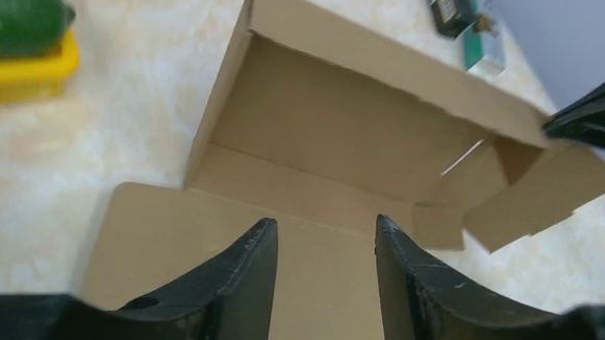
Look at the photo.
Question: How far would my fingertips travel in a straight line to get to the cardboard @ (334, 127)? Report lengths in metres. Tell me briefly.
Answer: About 0.244 m.

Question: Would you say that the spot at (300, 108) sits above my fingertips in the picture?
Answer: Yes.

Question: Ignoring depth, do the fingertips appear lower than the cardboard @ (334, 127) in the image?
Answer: Yes.

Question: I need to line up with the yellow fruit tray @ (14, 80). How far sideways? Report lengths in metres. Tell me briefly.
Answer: Around 0.230 m left.

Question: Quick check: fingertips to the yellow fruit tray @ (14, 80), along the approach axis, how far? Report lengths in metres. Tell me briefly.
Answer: Around 0.162 m to go.

